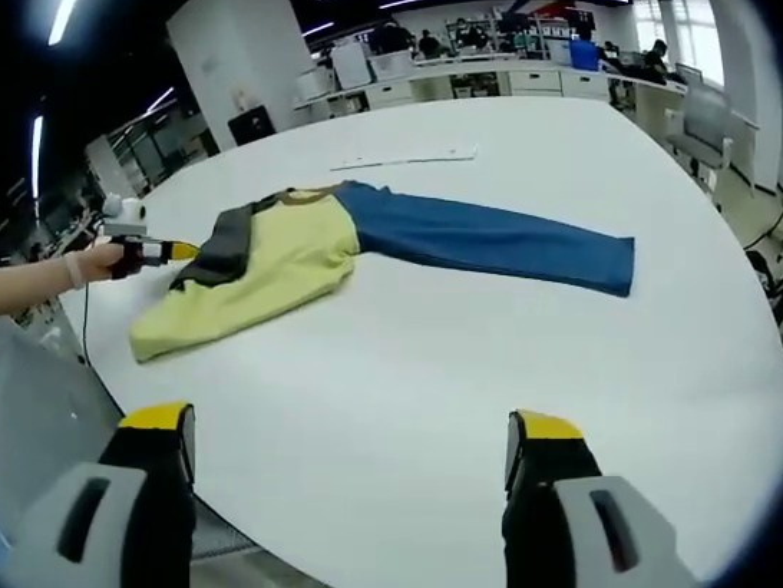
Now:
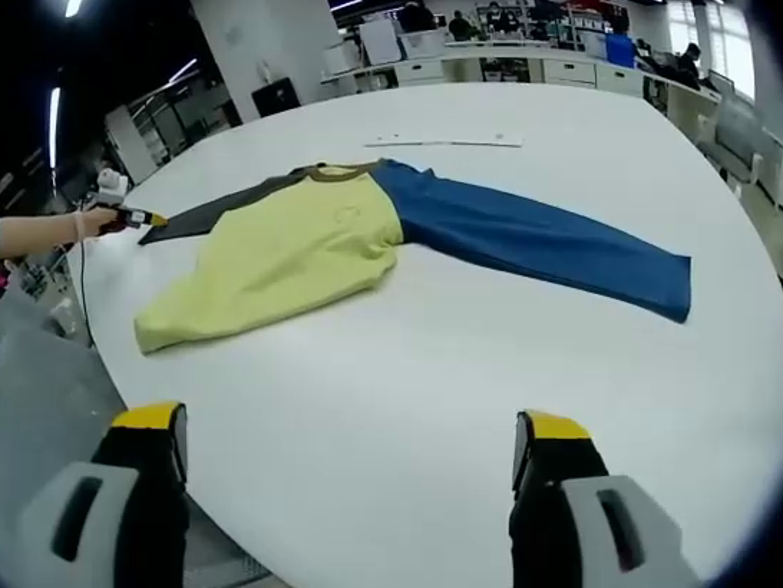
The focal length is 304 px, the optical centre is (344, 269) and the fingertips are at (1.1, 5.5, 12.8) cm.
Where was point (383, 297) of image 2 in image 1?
[344, 300]
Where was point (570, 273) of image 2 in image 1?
[515, 265]
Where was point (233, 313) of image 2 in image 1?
[215, 321]
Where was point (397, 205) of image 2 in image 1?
[356, 220]
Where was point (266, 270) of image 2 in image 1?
[243, 283]
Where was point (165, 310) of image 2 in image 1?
[156, 322]
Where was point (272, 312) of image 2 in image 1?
[248, 318]
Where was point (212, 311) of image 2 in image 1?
[198, 321]
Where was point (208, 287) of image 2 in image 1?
[194, 300]
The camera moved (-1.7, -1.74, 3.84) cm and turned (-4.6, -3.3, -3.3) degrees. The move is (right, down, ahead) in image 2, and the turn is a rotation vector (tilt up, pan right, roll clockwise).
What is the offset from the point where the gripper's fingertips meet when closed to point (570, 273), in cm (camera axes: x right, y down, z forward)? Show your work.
Match in image 1: (515, 265)
Lens distortion: too large to triangulate
Depth: about 18.8 cm
Right of the camera: about 17.4 cm
Down from the camera: about 0.3 cm
From the fingertips = (right, down, depth) - fingertips = (17.4, 0.3, 18.8) - (1.1, 5.5, 12.8) = (16.3, -5.2, 6.0) cm
Would closing now pinch that exact spot? no
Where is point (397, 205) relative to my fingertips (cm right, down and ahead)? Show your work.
Match in image 1: (356, 220)
Lens distortion: too large to triangulate
Depth: about 31.6 cm
Right of the camera: about 5.7 cm
Down from the camera: about -6.8 cm
From the fingertips = (right, down, depth) - fingertips = (5.7, -6.8, 31.6) - (1.1, 5.5, 12.8) = (4.6, -12.3, 18.8) cm
Would closing now pinch that exact spot? no
